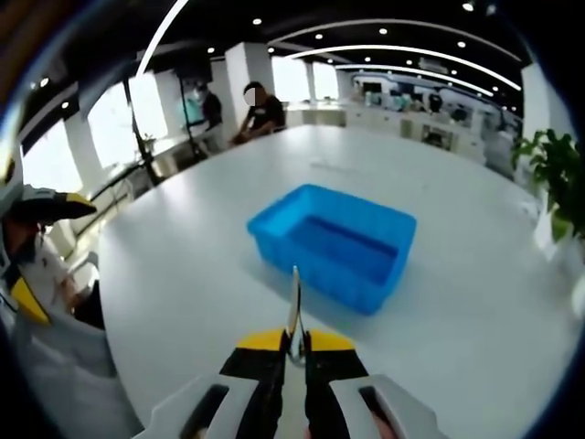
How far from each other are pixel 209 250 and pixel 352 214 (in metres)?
0.213

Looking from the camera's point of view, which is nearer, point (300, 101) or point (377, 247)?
point (377, 247)

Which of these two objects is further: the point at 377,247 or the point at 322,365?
the point at 377,247

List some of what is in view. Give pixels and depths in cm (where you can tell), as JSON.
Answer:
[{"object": "blue rectangular container", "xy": [334, 239], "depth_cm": 26.1}, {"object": "potted plant", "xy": [548, 173]}]

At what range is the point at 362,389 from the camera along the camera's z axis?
0.153 ft

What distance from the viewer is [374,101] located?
336.4 cm

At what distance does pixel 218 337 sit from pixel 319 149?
0.598m

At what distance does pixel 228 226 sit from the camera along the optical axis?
314 mm

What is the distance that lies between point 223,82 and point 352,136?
10.942 feet

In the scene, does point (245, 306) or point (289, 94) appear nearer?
point (245, 306)

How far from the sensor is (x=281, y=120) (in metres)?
1.801

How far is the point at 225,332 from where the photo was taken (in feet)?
0.566

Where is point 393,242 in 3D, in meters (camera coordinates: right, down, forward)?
(0.126, 0.013, 0.225)

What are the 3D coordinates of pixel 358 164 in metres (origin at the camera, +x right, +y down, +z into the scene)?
(0.169, -0.183, 0.472)

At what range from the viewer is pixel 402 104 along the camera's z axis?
3.222m

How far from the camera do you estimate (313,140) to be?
706 mm

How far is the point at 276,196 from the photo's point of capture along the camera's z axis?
14.77 inches

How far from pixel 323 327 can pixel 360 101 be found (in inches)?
187.75
